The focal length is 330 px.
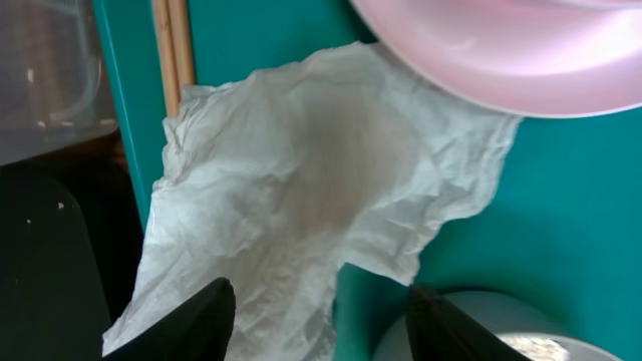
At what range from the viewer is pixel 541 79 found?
123 millimetres

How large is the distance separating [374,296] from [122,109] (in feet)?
0.474

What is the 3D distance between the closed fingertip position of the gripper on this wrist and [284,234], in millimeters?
37

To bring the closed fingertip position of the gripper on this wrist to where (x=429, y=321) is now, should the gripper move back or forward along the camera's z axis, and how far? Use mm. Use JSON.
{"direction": "back", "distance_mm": 18}

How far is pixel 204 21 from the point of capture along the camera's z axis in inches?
5.47

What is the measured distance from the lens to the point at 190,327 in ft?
0.216

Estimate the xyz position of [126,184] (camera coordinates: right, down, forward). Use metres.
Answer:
(-0.093, 0.001, 0.155)

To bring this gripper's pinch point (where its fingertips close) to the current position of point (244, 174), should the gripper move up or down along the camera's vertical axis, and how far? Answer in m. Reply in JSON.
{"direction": "up", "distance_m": 0.036}

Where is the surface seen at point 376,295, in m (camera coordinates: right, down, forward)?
(0.028, 0.058, 0.165)

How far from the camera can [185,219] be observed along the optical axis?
0.415ft

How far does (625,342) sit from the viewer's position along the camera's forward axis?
0.164 meters

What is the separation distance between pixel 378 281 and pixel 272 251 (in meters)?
0.064

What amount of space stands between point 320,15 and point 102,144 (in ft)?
0.382

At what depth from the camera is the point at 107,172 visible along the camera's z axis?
15.2 cm

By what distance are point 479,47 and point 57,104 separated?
7.10 inches

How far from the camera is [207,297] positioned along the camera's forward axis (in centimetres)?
7.9

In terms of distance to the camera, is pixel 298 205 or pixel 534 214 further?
pixel 534 214

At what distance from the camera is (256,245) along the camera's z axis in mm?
128

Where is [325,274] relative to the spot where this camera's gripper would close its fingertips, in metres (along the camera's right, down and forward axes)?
(0.002, 0.001, 0.027)

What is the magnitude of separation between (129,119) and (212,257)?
69 millimetres

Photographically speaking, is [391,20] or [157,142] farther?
[157,142]

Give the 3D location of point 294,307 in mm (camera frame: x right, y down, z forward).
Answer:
(-10, 47, 121)

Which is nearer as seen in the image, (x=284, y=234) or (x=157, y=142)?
(x=284, y=234)

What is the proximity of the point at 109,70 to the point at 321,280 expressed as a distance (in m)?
0.121

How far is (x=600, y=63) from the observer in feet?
0.398
